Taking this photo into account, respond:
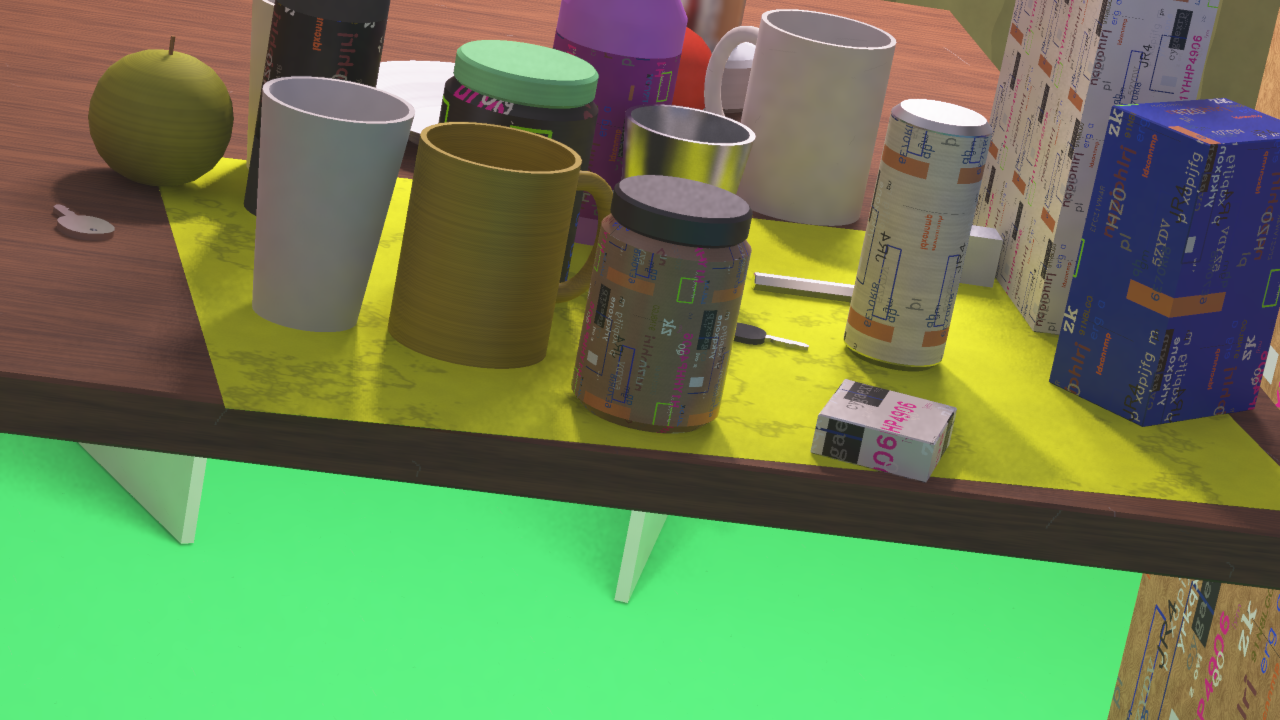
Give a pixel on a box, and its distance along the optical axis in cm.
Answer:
(883,430), 178.7 cm

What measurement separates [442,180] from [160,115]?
232 mm

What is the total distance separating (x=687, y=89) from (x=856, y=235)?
0.176 m

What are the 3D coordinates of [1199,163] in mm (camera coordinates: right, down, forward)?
(282, -99, 1889)

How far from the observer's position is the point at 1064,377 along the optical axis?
6.451 ft

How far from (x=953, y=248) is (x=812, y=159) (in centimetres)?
25.2

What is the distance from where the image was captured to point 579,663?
3630 millimetres

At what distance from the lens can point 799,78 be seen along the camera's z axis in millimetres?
2154

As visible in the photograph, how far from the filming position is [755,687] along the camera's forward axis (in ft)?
11.984

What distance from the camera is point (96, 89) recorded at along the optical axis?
1.998m

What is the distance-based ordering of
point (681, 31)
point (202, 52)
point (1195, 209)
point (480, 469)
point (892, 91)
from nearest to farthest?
point (480, 469), point (1195, 209), point (681, 31), point (202, 52), point (892, 91)

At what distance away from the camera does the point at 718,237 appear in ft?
5.767

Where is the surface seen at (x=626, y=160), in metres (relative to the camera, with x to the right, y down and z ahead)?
(-0.007, -0.107, 2.003)

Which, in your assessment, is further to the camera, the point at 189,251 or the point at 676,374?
the point at 189,251

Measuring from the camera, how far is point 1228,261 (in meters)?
1.930

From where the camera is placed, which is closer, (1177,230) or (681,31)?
(1177,230)

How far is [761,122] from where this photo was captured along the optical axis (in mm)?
2174

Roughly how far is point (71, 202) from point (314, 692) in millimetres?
1541
